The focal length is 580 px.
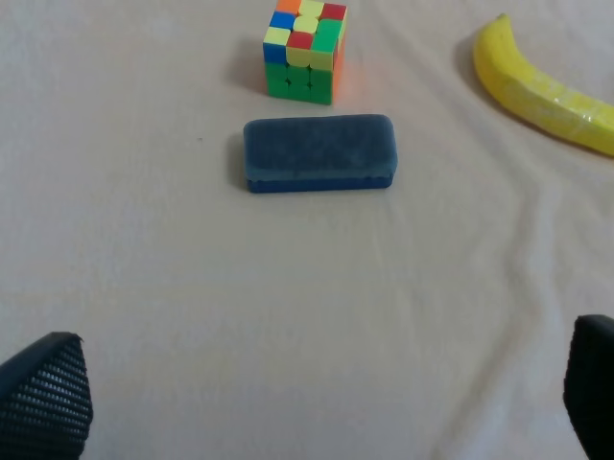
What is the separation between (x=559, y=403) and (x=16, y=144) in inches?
17.16

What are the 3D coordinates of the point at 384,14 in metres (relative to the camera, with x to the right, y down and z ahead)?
(0.070, -0.204, 0.556)

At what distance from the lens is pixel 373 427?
0.351 m

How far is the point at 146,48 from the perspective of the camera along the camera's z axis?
530mm

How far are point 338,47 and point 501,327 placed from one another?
0.245m

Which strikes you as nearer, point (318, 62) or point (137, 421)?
point (137, 421)

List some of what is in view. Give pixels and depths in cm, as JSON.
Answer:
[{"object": "cube", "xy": [305, 50], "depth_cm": 44.8}, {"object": "block", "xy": [318, 154], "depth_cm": 43.2}]

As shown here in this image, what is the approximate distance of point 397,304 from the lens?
395mm

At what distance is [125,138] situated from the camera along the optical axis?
473mm

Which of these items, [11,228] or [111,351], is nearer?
[111,351]

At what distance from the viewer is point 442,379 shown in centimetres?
36.7

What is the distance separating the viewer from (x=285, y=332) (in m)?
0.384

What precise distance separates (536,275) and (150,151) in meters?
0.304

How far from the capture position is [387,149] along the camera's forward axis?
0.435 m

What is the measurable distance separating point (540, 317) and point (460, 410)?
86 millimetres

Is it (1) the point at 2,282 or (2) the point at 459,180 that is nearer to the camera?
(1) the point at 2,282

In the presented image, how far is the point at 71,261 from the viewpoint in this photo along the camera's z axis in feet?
1.352

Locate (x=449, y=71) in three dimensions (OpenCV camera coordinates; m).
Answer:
(0.122, -0.140, 0.516)
